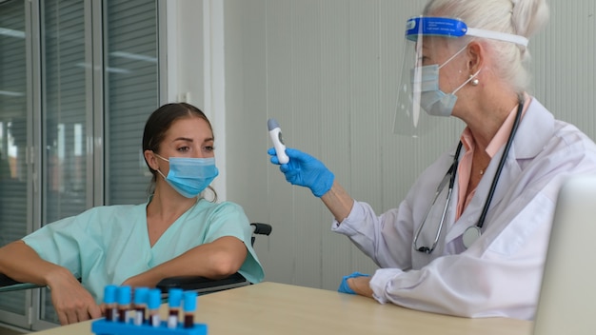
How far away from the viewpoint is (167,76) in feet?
9.93

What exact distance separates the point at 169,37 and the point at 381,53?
127cm

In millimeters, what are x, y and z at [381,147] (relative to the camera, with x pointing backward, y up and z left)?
(-2332, 83, -355)

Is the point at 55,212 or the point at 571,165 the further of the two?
the point at 55,212

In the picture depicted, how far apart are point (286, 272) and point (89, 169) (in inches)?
59.1

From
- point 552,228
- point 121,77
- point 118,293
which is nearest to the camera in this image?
point 552,228

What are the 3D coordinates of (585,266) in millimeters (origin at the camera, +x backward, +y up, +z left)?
(-458, -83, -240)

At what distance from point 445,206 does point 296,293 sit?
1.61 feet

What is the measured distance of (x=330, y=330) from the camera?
94cm

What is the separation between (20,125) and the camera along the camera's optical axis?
3.76 m

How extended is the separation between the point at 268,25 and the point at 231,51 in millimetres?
273

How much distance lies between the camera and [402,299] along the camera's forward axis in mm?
1134

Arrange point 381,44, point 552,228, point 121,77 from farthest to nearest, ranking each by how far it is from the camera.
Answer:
point 121,77
point 381,44
point 552,228

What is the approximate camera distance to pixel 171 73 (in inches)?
118

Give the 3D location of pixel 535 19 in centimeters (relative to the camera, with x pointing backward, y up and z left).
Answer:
(-142, 38, -62)

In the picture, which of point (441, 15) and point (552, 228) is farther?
point (441, 15)

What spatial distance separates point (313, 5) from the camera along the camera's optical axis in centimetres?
256

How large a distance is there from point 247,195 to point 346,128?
0.72 meters

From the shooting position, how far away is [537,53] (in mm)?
1935

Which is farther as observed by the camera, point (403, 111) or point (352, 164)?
point (352, 164)

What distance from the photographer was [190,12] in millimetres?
2938

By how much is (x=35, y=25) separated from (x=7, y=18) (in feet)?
1.27

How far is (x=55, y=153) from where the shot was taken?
11.9 ft
